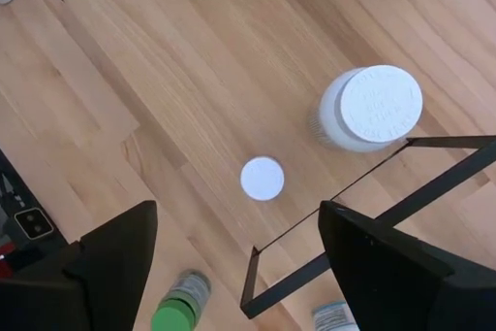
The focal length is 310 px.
> Please estimate how far the white cap seen at <263, 179> lies ahead of the gripper tips along its pointing axis. (in inches) Return JSON.
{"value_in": 6.1}
> Before grasping the white cap seen at <263, 179>, does the gripper need to go left? Return JSON.
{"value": false}
